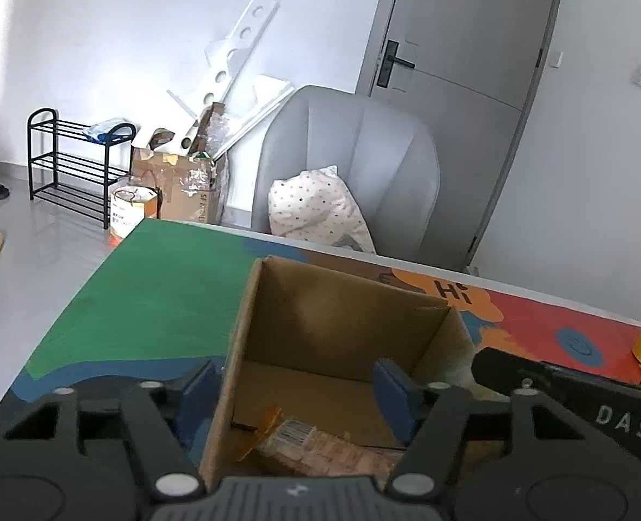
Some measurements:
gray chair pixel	<348, 168>
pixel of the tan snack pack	<315, 450>
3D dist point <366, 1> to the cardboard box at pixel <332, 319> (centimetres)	175.8
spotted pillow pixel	<315, 211>
